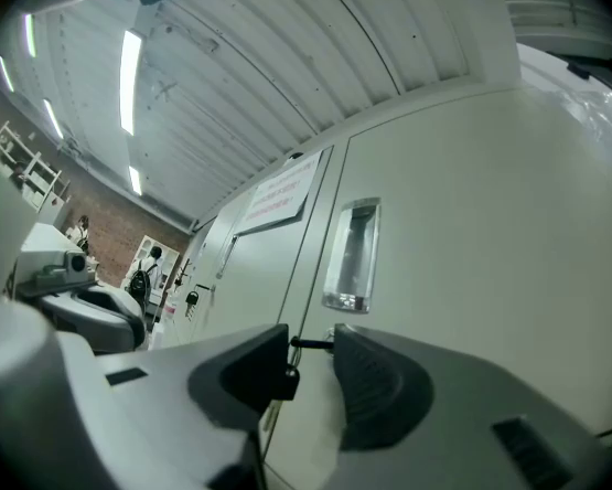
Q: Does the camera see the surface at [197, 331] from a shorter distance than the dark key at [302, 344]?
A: No.
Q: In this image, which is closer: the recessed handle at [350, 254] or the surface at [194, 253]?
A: recessed handle at [350, 254]
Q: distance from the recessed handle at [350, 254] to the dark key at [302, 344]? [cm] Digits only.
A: 8.1
